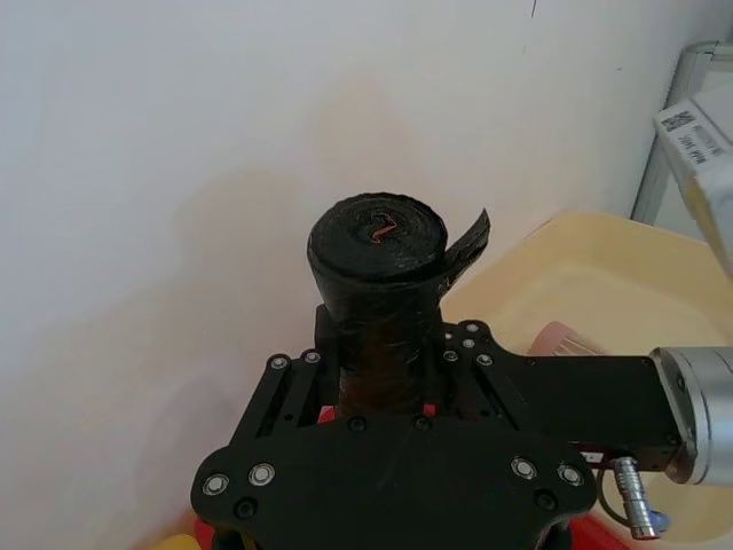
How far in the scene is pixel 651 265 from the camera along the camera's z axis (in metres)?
0.528

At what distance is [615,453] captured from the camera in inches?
6.68

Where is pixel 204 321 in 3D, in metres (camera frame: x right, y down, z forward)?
(-0.087, 0.024, 0.244)

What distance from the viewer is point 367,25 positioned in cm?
25.5

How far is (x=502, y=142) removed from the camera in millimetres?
401

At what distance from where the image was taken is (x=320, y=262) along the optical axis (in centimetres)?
14.1

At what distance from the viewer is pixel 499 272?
494 millimetres

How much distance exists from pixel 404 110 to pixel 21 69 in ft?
0.690

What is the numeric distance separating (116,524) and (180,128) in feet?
0.712

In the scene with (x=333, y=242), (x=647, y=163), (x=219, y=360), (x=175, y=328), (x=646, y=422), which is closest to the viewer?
(x=333, y=242)

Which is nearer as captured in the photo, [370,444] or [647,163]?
[370,444]

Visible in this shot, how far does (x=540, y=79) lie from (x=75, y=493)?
45.5 centimetres

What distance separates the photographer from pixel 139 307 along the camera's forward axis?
21.5 centimetres

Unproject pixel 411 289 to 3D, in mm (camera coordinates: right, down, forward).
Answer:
(14, 4, 139)

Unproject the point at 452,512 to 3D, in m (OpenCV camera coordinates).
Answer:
(0.018, 0.049, 0.094)

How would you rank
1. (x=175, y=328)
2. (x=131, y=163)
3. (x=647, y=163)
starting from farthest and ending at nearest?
(x=647, y=163) > (x=175, y=328) > (x=131, y=163)

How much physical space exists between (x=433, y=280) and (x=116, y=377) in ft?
0.552

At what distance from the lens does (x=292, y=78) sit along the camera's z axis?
234 mm

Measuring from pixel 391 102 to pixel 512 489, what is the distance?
0.251m

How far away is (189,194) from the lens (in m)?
0.216

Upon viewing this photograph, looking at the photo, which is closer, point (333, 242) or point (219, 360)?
point (333, 242)

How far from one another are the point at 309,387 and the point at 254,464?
1.66 inches

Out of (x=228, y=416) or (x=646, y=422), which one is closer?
(x=646, y=422)
